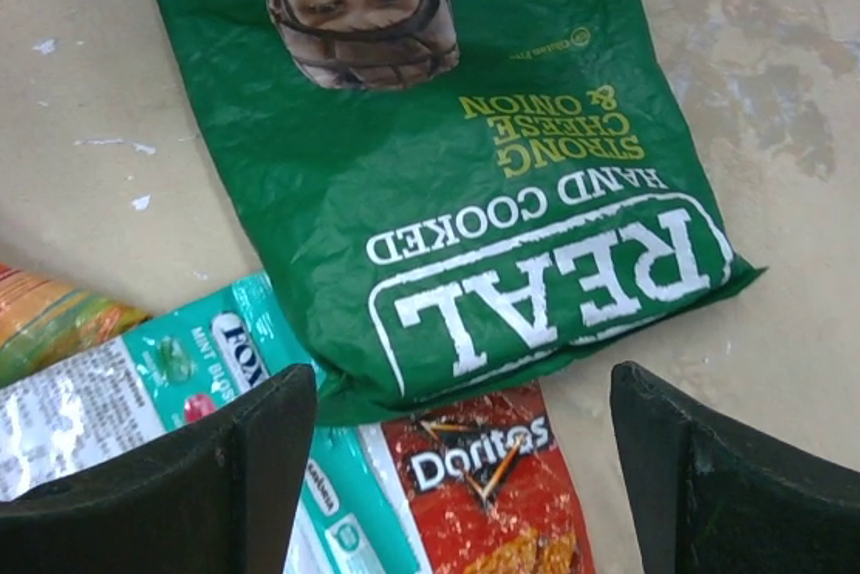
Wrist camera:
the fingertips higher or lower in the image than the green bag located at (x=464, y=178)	lower
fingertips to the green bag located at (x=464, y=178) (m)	0.10
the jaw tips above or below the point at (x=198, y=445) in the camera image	above
